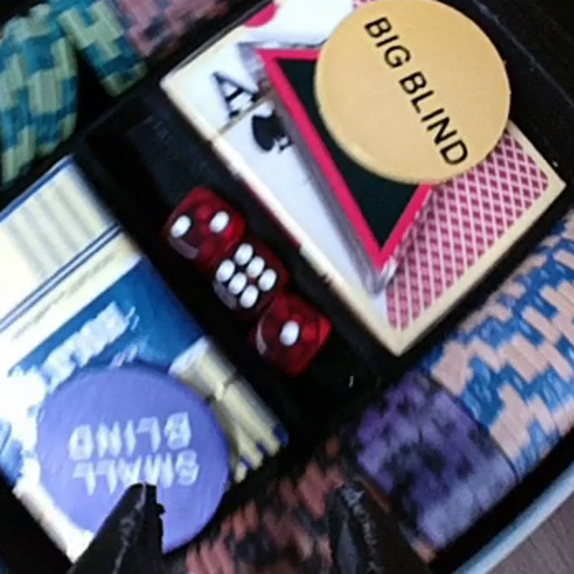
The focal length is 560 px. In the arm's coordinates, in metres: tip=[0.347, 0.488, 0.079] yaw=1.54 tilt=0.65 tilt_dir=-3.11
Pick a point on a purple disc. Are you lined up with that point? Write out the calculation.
Purple disc: at (124, 426)
Spot straight below the gripper: (252, 471)
Offset right in the image ≈ -0.029 m
Offset up in the image ≈ 0.011 m
Image right, in the arm's axes = (cos(yaw), sin(yaw)) = (cos(1.54), sin(1.54)) = (0.031, 1.000)
Image up, in the arm's axes = (-sin(yaw), cos(yaw)) = (-1.000, 0.031)
Move = offset right × image right + offset up × image up = -0.029 × (0.031, 1.000) + 0.011 × (-1.000, 0.031) = (-0.012, -0.029) m
Goal = tip + move = (0.347, 0.488) + (-0.012, -0.029) = (0.335, 0.459) m
Distance to move = √((-0.012)² + (-0.029)²) = 0.031 m
Lined up (within 0.02 m)? 0.031 ≥ 0.02, so no
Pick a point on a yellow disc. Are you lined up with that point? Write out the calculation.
Yellow disc: at (414, 96)
Spot straight below the gripper: (252, 471)
Offset right in the image ≈ 0.039 m
Offset up in the image ≈ 0.084 m
Image right, in the arm's axes = (cos(yaw), sin(yaw)) = (cos(1.54), sin(1.54)) = (0.031, 1.000)
Image up, in the arm's axes = (-sin(yaw), cos(yaw)) = (-1.000, 0.031)
Move = offset right × image right + offset up × image up = 0.039 × (0.031, 1.000) + 0.084 × (-1.000, 0.031) = (-0.083, 0.042) m
Goal = tip + move = (0.347, 0.488) + (-0.083, 0.042) = (0.264, 0.530) m
Distance to move = √((-0.083)² + 0.042²) = 0.093 m
Lined up (within 0.02 m)? 0.093 ≥ 0.02, so no
